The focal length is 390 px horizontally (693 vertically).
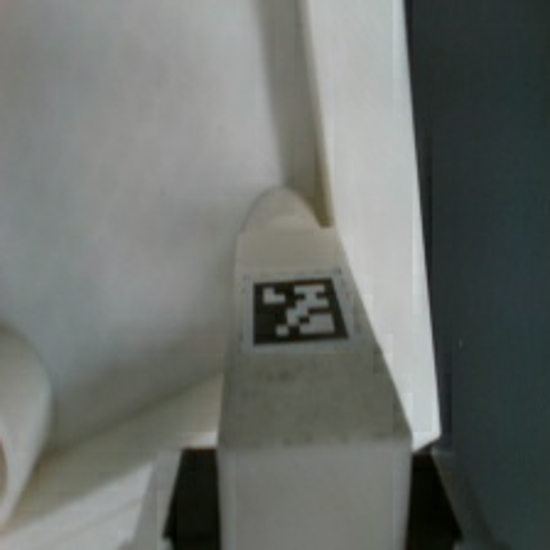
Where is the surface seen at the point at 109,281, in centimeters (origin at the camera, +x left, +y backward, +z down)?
(6.6, -15.1, 0.2)

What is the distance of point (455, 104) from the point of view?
148 millimetres

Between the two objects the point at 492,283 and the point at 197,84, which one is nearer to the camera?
the point at 197,84

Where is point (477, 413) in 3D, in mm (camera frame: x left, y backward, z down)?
(-88, -173, 36)

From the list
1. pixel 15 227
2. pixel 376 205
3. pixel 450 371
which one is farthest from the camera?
pixel 450 371

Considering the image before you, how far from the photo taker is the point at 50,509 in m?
0.14

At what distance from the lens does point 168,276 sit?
152 mm

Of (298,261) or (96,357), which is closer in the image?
(298,261)

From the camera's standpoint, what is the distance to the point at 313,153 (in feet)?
0.48

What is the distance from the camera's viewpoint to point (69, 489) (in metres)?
0.14

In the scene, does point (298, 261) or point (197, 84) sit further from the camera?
point (197, 84)

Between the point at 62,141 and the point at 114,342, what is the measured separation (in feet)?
0.15

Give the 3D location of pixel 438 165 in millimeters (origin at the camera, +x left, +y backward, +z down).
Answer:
(-62, -152, -23)

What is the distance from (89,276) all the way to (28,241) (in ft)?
0.07

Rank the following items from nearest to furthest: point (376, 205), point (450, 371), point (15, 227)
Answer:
point (376, 205) < point (15, 227) < point (450, 371)

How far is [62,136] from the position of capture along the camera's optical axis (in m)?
0.14

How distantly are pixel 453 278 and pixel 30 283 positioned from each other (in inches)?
6.60

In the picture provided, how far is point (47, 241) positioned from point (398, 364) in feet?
0.43

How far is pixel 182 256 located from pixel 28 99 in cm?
6.1

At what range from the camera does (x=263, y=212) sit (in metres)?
0.14

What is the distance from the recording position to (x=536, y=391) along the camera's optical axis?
6.80 inches

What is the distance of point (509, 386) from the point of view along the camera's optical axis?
0.17 m

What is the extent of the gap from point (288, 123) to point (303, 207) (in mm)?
20
